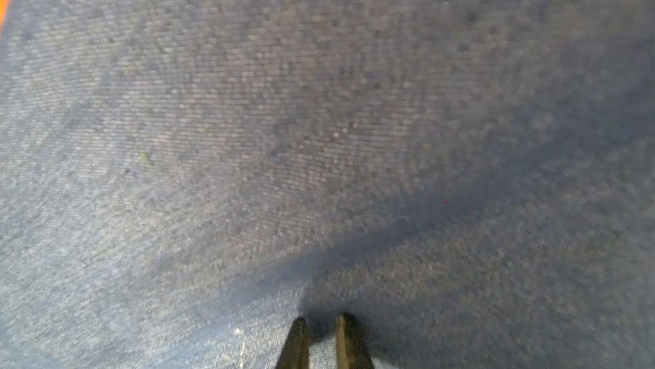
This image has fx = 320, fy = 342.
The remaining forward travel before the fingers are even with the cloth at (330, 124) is nine millimetres.
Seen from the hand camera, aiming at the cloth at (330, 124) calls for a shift up.
